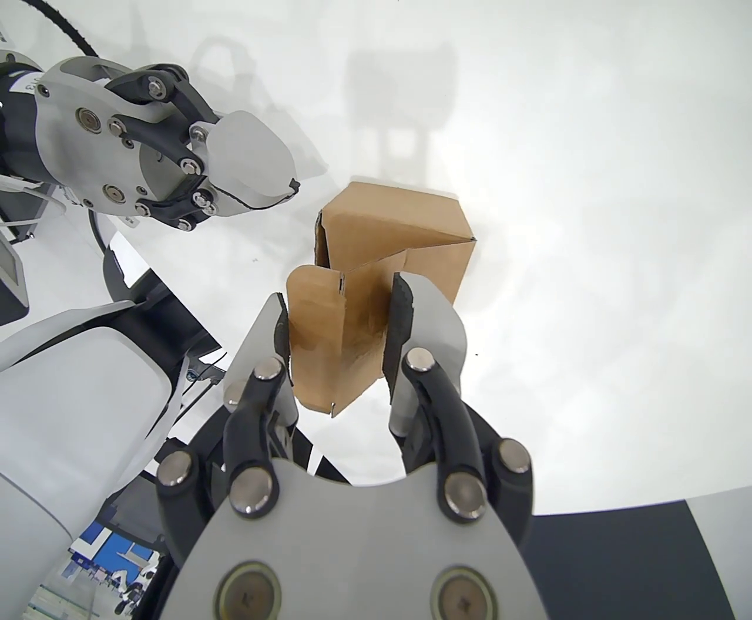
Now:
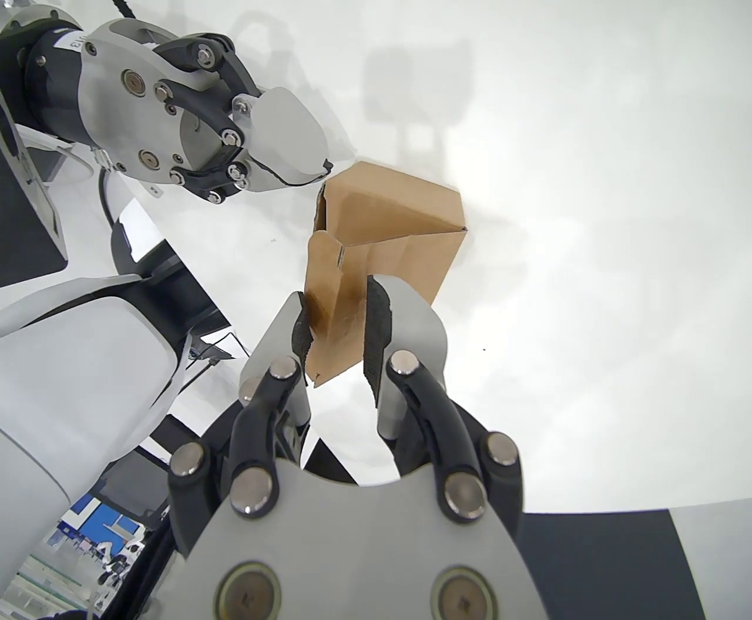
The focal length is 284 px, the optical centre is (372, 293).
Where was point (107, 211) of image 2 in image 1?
[99, 238]
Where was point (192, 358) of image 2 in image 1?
[192, 379]
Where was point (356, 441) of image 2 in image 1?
[358, 455]
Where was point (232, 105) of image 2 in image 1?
[189, 133]
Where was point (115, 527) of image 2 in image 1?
[129, 555]
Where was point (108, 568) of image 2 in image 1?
[125, 597]
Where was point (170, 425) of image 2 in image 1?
[175, 449]
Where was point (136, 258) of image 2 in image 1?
[129, 284]
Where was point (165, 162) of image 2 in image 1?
[130, 195]
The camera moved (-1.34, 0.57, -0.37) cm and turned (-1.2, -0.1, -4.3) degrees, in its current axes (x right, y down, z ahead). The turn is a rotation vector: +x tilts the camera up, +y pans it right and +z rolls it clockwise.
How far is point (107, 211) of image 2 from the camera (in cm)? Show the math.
In image 1: (99, 238)
Lens distortion: too large to triangulate
Estimated depth: about 112.5 cm
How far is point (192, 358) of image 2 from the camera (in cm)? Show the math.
In image 1: (192, 379)
Lens distortion: small
Corrected for the turn = (192, 379) rotated by (1.2, 0.1, 4.3) degrees = (188, 359)
Disparity in x = 188 - 192 = -4 px, too small to triangulate
Estimated depth: about 93.3 cm
